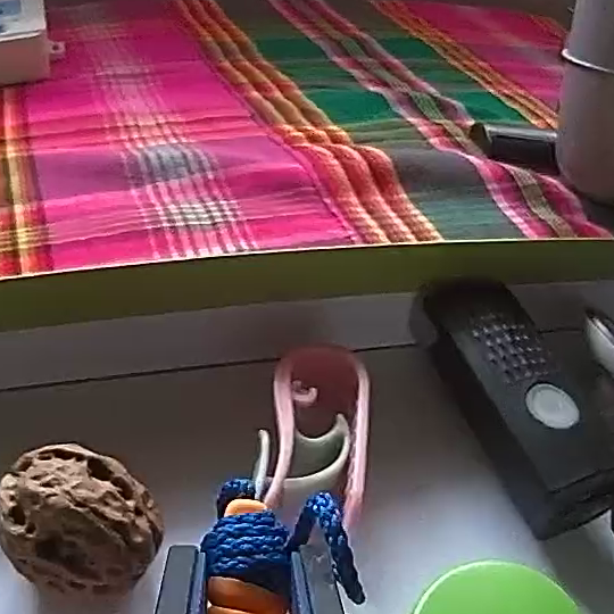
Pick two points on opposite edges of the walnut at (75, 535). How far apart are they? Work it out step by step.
Real size ≈ 2.7 cm
Endpoints: (69, 591), (86, 447)
Apparent size = √((86 − 69)² + (591 − 447)²) = 145 px
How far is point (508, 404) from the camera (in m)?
0.15
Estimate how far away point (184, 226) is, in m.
0.22
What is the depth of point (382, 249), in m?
0.16
